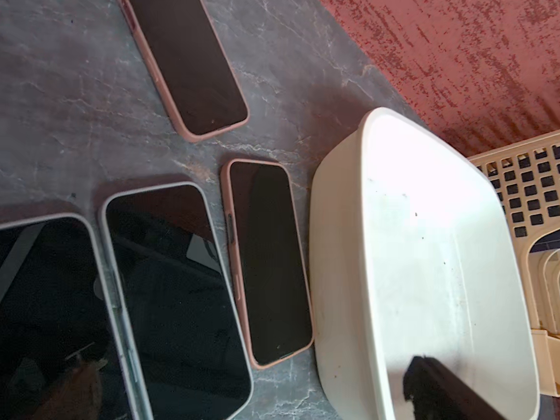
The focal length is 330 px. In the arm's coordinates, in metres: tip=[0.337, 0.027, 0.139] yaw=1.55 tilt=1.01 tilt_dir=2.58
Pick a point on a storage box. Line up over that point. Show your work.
Storage box: pixel (422, 255)
Where the gripper would land: (121, 346)
Gap right in the image ~ 0.392 m
Gap up in the image ~ 0.086 m
Image right, in the arm's axes = (cos(yaw), sin(yaw)) = (cos(1.55), sin(1.55)) = (0.021, 1.000)
Image up, in the arm's axes = (-sin(yaw), cos(yaw)) = (-1.000, 0.021)
Move = gap right * image right + gap up * image up = 0.392 * (0.021, 1.000) + 0.086 * (-1.000, 0.021) = (-0.078, 0.394) m
Target = tip + move = (0.337, 0.027) + (-0.078, 0.394) = (0.259, 0.421) m
Length of the move = sqrt((-0.078)**2 + 0.394**2) = 0.402 m
Lined up already (within 0.02 m)? 0.402 >= 0.02, so no
